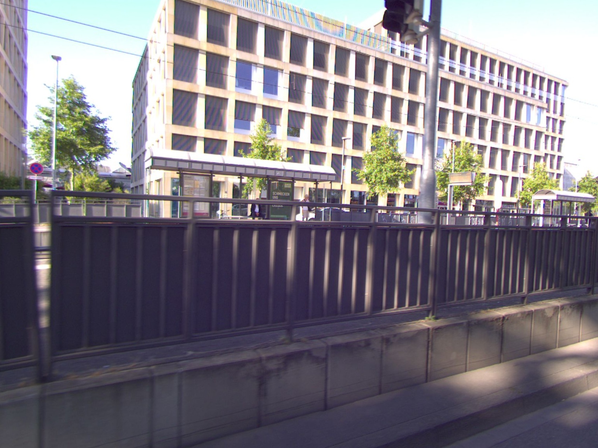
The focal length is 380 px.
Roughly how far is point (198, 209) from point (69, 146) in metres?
11.7

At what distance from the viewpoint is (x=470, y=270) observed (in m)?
3.65

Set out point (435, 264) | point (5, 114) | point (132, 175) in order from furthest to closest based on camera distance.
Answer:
point (132, 175), point (5, 114), point (435, 264)

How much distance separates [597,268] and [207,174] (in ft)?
49.1

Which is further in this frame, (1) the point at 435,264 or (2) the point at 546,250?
(2) the point at 546,250

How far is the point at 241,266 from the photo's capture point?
99.2 inches

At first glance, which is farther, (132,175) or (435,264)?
(132,175)

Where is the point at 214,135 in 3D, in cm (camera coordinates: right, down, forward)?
(-773, -780, 3544)

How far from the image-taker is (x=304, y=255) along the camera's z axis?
9.00ft

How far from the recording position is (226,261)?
8.06 ft

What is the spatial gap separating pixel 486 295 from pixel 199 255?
2890 millimetres

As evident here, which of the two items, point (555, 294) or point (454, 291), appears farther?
point (555, 294)

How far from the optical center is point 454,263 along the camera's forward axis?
11.6 feet

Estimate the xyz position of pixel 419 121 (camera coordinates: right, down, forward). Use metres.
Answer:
(1.15, -0.94, 3.59)

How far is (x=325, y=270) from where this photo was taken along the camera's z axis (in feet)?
9.23

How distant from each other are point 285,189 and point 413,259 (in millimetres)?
16240

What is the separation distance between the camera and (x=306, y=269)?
2.77m

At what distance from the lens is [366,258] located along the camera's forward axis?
2.97 metres

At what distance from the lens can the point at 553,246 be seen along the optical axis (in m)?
4.32

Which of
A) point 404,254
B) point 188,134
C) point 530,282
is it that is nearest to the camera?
point 404,254

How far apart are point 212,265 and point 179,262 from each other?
0.64 ft

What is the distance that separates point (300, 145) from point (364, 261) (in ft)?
124

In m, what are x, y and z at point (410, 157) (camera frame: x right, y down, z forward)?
(13.86, -7.94, 47.14)
